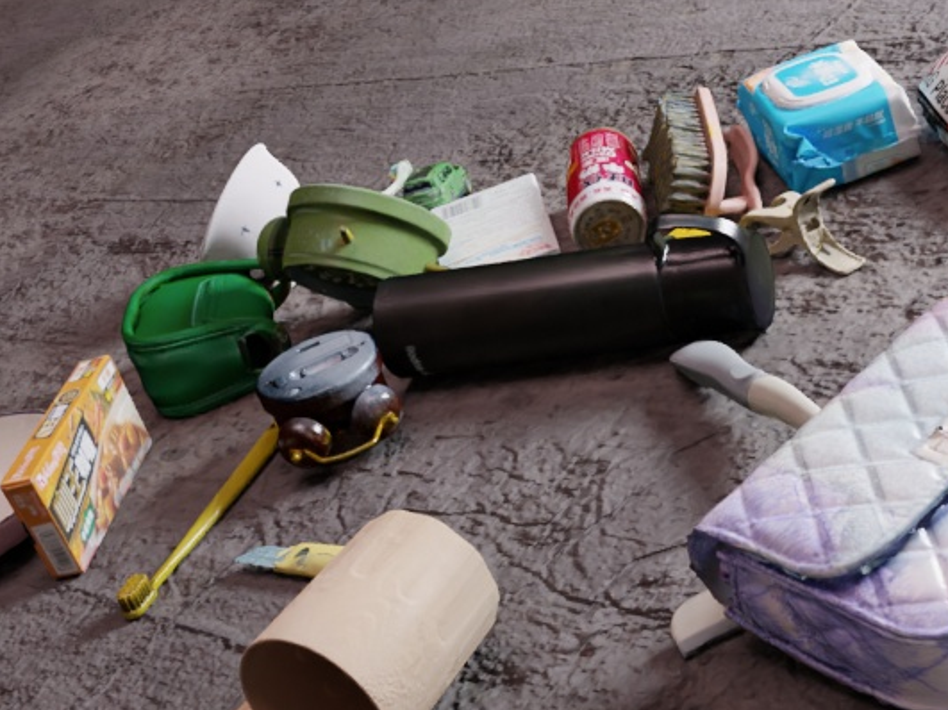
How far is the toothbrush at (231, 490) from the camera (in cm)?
100.8
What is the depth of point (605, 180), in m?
1.13
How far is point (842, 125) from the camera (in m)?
1.09
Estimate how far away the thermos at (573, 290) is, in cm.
100.5
